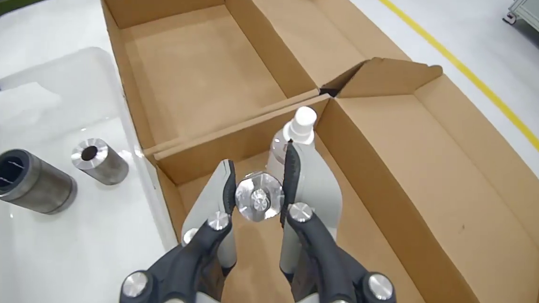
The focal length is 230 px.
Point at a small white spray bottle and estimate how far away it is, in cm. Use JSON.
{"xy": [303, 121], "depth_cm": 16.5}
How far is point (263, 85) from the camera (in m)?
0.36
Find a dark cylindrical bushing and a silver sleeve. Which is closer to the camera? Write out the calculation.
Dark cylindrical bushing: pixel (29, 186), depth ≈ 21.2 cm
Silver sleeve: pixel (99, 161), depth ≈ 23.9 cm
Comparison: 21.2 < 23.9
Closer to the camera: dark cylindrical bushing
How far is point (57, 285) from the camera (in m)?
0.23
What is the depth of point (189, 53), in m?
0.38
